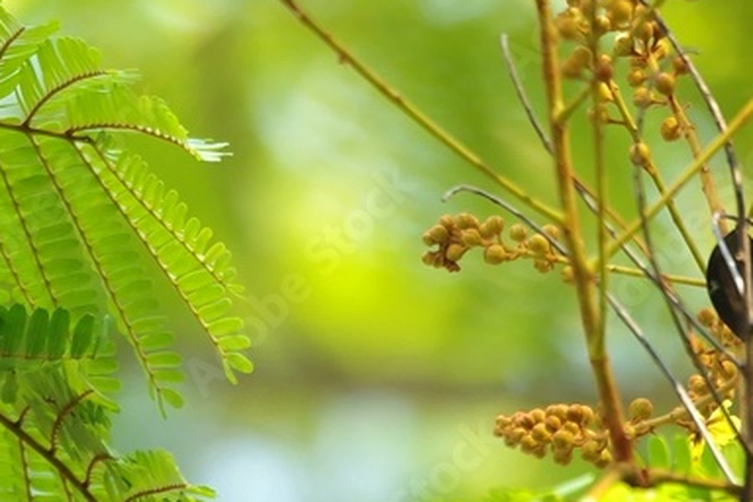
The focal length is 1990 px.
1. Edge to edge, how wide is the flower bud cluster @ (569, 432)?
Maybe 2.7 cm.
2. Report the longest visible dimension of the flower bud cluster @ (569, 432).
I'd guess 7.3 cm.
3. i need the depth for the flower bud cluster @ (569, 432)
Roughly 91.6 cm.
